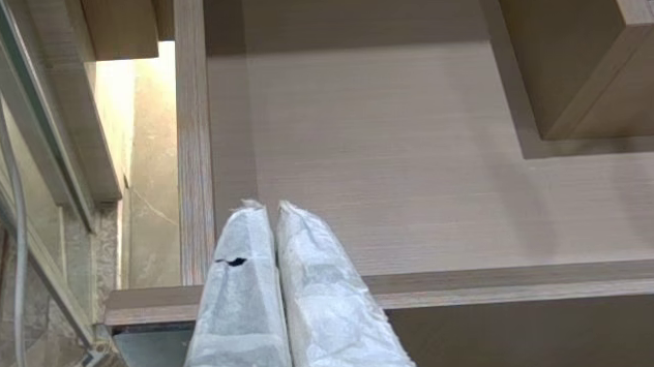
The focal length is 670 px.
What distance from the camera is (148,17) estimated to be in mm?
524

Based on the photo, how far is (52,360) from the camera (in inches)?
21.55

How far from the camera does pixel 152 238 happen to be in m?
0.673

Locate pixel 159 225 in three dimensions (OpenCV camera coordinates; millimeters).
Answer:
(-178, 44, 685)

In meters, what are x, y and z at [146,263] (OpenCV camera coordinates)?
(-0.185, 0.079, 0.653)

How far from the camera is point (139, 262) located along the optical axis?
2.141ft

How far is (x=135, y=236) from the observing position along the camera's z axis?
66.6cm

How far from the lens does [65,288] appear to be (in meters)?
0.484

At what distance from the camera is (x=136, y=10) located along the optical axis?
1.695ft

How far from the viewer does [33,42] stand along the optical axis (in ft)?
1.479

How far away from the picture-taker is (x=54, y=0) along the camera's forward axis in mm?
440
